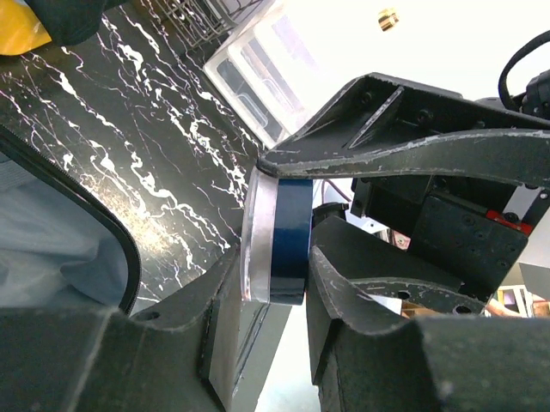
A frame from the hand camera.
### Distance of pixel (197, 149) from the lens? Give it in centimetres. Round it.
About 57 centimetres.

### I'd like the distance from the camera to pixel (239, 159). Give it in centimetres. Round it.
Pixel (239, 159) sits about 65 centimetres away.

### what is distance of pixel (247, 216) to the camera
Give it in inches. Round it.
The depth is 5 inches.

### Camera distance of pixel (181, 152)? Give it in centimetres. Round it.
It's 54 centimetres away.

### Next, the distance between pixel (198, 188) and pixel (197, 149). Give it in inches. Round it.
3 inches or so.

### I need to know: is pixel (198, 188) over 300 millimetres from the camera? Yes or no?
yes

